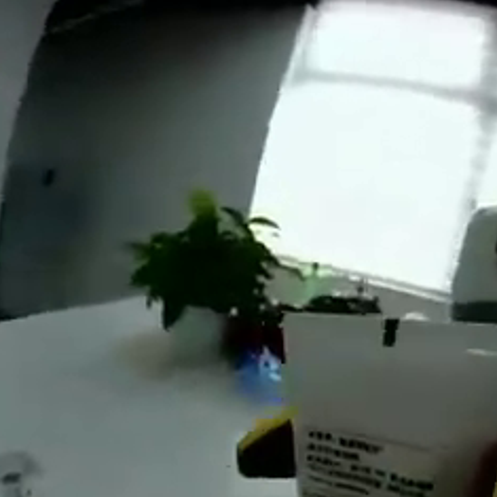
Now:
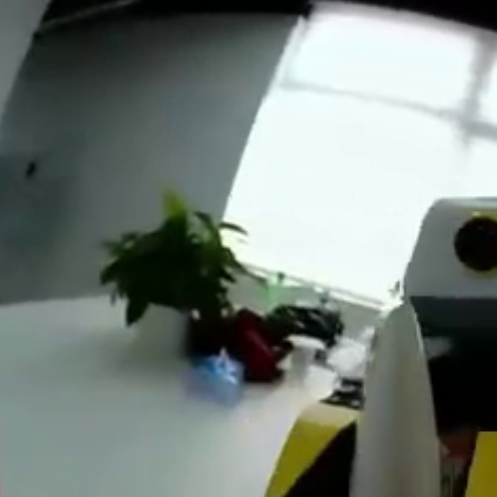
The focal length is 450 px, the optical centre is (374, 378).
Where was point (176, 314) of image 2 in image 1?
[213, 314]
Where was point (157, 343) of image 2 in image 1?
[195, 345]
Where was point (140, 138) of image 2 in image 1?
[158, 139]
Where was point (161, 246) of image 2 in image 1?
[192, 246]
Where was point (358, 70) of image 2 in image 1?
[373, 57]
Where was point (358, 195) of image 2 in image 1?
[384, 182]
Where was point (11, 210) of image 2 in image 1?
[32, 220]
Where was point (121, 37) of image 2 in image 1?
[129, 40]
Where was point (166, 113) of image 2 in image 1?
[181, 112]
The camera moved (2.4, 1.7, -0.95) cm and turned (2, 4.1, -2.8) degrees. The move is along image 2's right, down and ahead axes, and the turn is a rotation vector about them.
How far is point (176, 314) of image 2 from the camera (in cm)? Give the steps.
In image 1: (213, 314)
Lens distortion: too large to triangulate
Estimated depth ~ 92.5 cm
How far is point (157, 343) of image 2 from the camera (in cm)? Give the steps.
In image 1: (195, 345)
Lens distortion: too large to triangulate
Estimated depth ~ 92.5 cm
